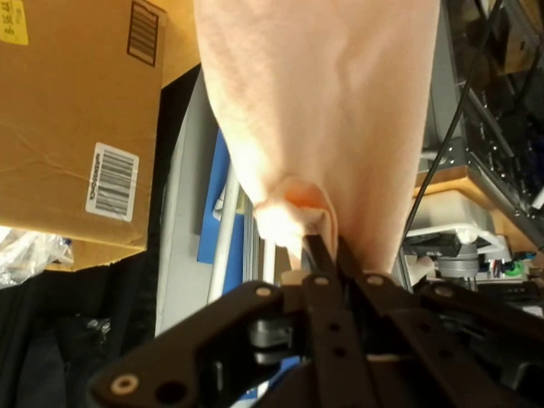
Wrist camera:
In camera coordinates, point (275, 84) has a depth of 168mm.
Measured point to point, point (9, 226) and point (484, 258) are 1179mm apart.
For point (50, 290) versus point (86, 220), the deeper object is point (50, 290).
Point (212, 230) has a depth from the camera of 1336mm.
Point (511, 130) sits 1566mm from the camera.
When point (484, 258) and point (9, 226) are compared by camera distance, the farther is point (484, 258).
